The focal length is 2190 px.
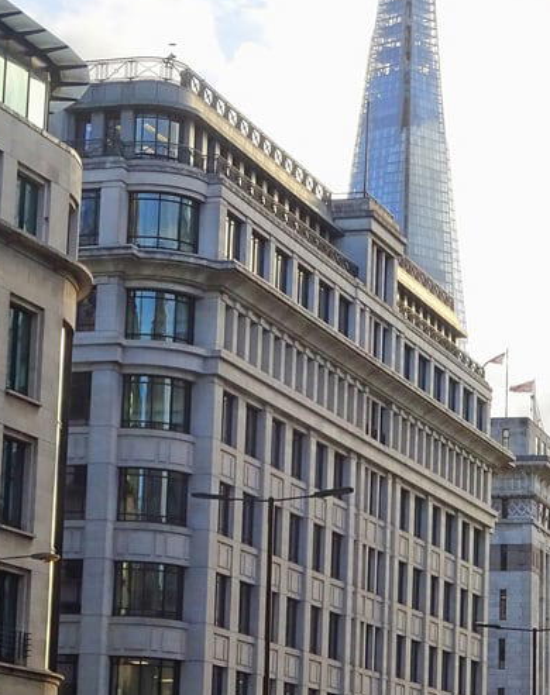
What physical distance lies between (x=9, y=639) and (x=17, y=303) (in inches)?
325

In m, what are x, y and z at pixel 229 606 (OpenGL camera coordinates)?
(-1.55, -8.74, -73.50)

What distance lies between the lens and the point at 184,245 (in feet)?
243

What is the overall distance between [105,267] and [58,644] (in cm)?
1362

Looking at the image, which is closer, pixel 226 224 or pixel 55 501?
pixel 55 501

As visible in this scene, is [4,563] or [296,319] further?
[296,319]

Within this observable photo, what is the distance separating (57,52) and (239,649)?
25.5 metres

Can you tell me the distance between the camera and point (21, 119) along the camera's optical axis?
54778 millimetres

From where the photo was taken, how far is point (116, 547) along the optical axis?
7087cm

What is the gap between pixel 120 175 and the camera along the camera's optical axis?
242ft

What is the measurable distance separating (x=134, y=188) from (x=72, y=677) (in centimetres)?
1652

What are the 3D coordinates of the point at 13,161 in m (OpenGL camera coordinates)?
(-6.41, 4.55, -54.15)

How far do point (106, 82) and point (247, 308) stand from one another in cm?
915

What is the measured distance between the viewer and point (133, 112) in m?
76.1

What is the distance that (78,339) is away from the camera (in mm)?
72384

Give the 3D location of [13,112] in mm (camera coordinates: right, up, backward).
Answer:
(-6448, 5791, -54540)

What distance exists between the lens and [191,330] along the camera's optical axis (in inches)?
2930

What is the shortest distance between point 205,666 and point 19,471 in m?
19.1

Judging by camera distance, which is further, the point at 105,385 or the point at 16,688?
the point at 105,385

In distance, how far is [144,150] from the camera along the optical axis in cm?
7546

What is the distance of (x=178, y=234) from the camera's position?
74129 millimetres
